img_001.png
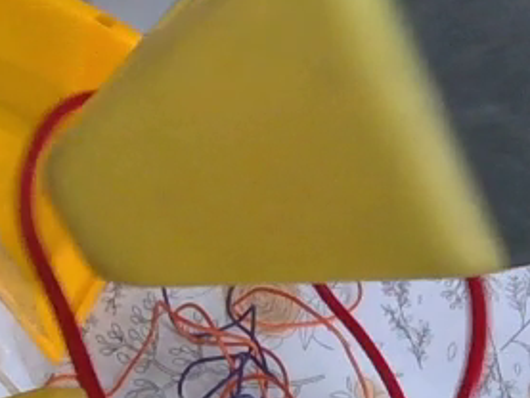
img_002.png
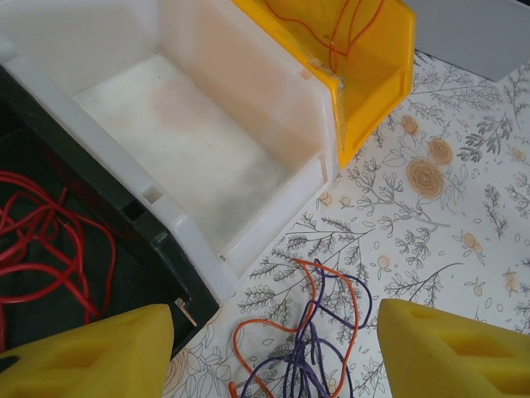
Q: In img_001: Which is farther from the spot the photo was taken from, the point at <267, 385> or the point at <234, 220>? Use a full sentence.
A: Comparing the point at <234, 220> and the point at <267, 385>, the more distant object is the point at <267, 385>.
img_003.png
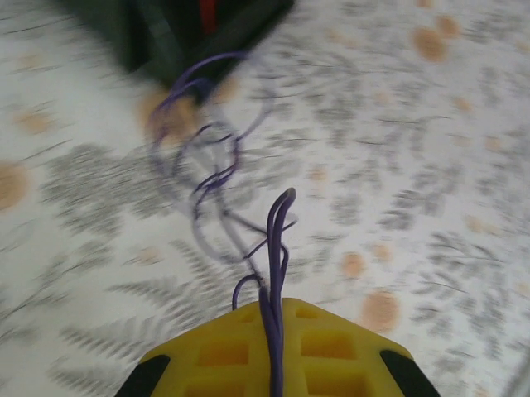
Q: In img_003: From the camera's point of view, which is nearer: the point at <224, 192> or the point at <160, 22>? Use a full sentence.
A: Weighing the point at <224, 192> against the point at <160, 22> for camera distance, the nearer is the point at <160, 22>.
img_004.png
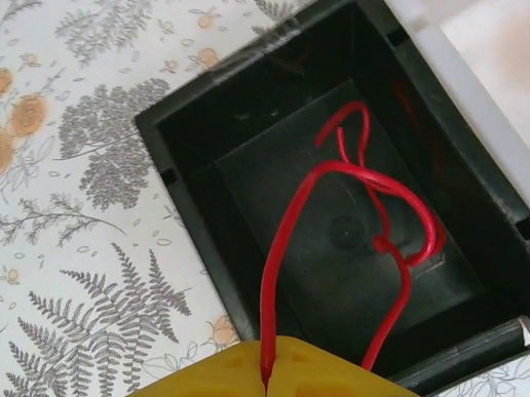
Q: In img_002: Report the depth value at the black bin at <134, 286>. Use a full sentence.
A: The distance from the camera to the black bin at <134, 286> is 7.5 inches.
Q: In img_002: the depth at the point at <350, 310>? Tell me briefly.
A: The point at <350, 310> is at a depth of 8.9 inches.
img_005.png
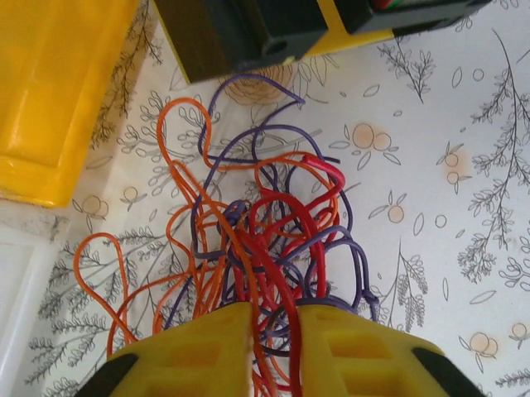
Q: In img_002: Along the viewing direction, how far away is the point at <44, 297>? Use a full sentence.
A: Judging by eye, the point at <44, 297> is 6.9 inches from the camera.
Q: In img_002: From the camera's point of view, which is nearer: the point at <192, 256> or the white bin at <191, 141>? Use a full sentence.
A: Looking at the point at <192, 256> and the white bin at <191, 141>, the camera sits closer to the point at <192, 256>.
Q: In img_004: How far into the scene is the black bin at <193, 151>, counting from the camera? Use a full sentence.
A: The camera is separated from the black bin at <193, 151> by 8.5 inches.
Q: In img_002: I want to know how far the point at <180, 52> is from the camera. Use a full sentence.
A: Measured from the camera, the point at <180, 52> is 9.4 inches away.
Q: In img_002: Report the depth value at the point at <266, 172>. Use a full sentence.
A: The point at <266, 172> lies at roughly 9.6 inches from the camera.
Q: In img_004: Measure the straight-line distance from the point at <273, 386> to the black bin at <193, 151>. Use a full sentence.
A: A string stretched from the point at <273, 386> to the black bin at <193, 151> would measure 6.4 inches.
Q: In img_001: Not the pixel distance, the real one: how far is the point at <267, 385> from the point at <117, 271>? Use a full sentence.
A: The distance of the point at <267, 385> from the point at <117, 271> is about 10.9 inches.
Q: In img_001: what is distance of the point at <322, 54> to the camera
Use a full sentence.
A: Measured from the camera, the point at <322, 54> is 2.3 inches away.
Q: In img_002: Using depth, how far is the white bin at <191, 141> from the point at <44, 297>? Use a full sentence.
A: Taking depth into account, the white bin at <191, 141> and the point at <44, 297> are 5.2 inches apart.
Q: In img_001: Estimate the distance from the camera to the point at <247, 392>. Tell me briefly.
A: The depth of the point at <247, 392> is 13.2 inches.
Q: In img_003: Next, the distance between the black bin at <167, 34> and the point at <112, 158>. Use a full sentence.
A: Between the black bin at <167, 34> and the point at <112, 158>, the distance is 3.2 inches.
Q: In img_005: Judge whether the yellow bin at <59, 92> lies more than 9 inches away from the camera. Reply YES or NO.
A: NO
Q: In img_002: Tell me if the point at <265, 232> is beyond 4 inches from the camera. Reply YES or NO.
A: YES
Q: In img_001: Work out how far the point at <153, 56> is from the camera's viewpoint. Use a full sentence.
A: The image puts the point at <153, 56> at a depth of 2.6 inches.
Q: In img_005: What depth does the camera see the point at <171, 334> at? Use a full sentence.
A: In camera coordinates, the point at <171, 334> has a depth of 2.9 inches.
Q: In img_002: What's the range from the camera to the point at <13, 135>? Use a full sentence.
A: The z-distance from the camera to the point at <13, 135> is 7.8 inches.
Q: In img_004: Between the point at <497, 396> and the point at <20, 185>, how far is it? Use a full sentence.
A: The direct distance between the point at <20, 185> and the point at <497, 396> works out to 13.0 inches.
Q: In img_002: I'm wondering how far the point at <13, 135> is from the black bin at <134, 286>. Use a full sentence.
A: Between the black bin at <134, 286> and the point at <13, 135>, the distance is 4.8 inches.
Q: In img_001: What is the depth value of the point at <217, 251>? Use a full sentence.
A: The z-distance from the camera to the point at <217, 251> is 2.7 inches.
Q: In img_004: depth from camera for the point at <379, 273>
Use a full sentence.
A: The distance between the lens and the point at <379, 273> is 8.8 inches.
